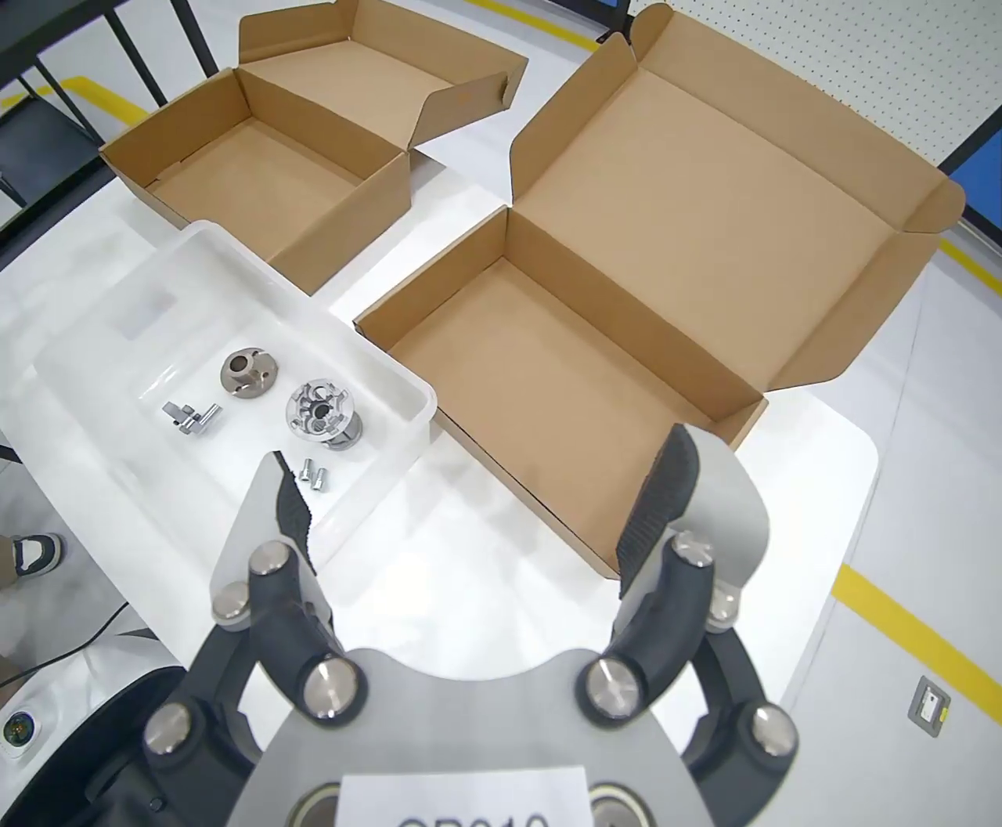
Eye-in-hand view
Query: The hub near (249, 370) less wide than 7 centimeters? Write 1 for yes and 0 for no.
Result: 1
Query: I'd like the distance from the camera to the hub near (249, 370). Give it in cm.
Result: Around 37.2 centimeters.
